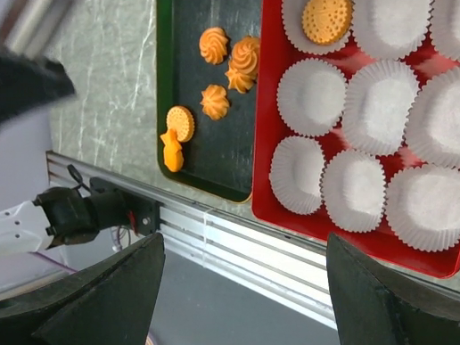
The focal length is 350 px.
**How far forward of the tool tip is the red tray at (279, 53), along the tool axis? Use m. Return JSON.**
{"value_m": 0.247}

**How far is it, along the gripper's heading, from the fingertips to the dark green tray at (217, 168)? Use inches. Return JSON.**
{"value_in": 9.9}

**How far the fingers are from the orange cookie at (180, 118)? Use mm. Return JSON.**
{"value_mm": 364}

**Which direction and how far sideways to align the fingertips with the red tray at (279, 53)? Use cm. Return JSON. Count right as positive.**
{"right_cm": 2.7}

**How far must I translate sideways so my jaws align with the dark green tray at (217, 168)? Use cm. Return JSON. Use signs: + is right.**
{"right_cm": -4.7}

